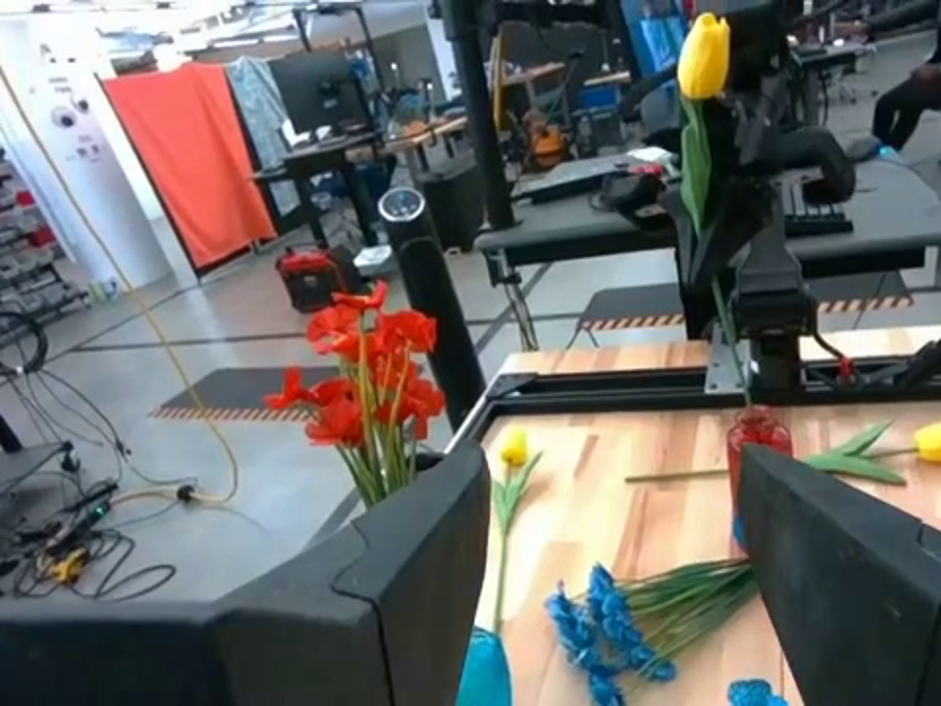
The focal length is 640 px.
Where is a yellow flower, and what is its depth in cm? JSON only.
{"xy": [706, 55], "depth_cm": 39.9}
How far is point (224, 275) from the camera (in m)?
5.344
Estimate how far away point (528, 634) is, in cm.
52.9
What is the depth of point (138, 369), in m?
3.839
